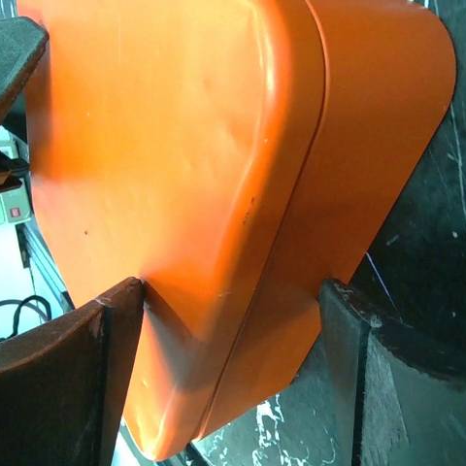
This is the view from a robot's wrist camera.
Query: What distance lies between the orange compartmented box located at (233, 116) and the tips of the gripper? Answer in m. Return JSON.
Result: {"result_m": 0.07}
